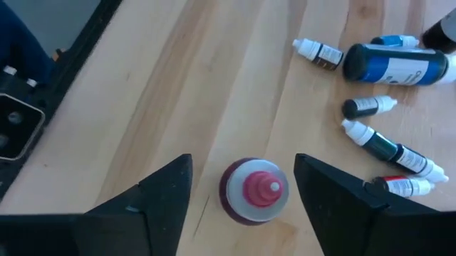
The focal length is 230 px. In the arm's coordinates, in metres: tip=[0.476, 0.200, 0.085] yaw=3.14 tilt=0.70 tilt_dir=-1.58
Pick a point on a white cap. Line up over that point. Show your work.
White cap: at (358, 131)
Where the gripper would land: (240, 185)
Offset right in the image ≈ 0.104 m
Offset up in the image ≈ 0.045 m
Image right, in the arm's axes = (cos(yaw), sin(yaw)) = (cos(3.14), sin(3.14)) = (-1.000, 0.002)
Image up, in the arm's axes = (-sin(yaw), cos(yaw)) = (-0.002, -1.000)
Move = offset right · image right + offset up · image up = 0.104 · (-1.000, 0.002) + 0.045 · (-0.002, -1.000) = (-0.104, -0.045) m
Goal = tip + move = (0.476, 0.200) + (-0.104, -0.045) = (0.372, 0.155) m
Length of the move = √((-0.104)² + (-0.045)²) = 0.113 m
Lined up before the move (within 0.02 m)? 0.113 ≥ 0.02, so no
